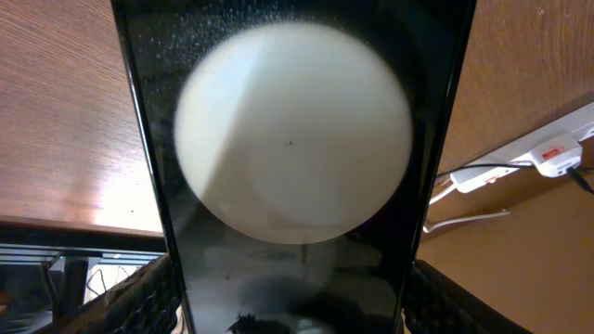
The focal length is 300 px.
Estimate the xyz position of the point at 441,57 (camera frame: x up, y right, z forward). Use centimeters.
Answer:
(2.3, 3.0, 6.3)

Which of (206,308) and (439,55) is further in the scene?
(206,308)

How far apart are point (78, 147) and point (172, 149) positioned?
0.749 feet

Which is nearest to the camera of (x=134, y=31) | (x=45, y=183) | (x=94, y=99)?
(x=134, y=31)

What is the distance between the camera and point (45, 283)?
360 mm

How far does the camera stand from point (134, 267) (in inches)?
16.69

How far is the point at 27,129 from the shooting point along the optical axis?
21.9 cm

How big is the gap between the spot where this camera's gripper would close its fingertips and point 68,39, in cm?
18.8

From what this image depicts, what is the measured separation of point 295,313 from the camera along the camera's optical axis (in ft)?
0.320

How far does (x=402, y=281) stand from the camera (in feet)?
0.302

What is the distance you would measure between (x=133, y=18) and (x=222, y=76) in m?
0.021

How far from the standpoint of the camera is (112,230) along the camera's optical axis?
1.224 feet

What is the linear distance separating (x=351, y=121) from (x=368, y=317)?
69 millimetres

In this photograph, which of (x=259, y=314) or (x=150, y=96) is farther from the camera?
(x=259, y=314)

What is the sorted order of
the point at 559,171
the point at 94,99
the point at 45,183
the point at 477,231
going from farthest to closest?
the point at 477,231 > the point at 559,171 > the point at 45,183 > the point at 94,99

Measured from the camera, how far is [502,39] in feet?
0.840

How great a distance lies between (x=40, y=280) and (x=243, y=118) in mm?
449

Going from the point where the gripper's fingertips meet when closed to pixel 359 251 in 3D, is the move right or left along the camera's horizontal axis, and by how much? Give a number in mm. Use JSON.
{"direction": "right", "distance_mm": 19}

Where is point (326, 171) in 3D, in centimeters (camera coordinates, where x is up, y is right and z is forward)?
(-0.1, 0.7, 7.4)

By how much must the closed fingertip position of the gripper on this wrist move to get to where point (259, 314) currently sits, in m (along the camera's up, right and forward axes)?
(-0.014, -0.011, 0.002)

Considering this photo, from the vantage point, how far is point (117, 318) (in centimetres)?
6.1

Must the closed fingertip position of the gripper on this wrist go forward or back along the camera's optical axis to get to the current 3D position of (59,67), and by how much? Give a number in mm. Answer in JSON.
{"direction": "forward", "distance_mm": 91}

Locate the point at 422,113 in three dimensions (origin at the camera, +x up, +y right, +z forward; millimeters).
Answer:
(12, 28, 68)

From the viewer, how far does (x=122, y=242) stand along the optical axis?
39.1 cm

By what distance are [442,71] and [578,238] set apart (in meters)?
0.861

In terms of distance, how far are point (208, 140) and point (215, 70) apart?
16mm
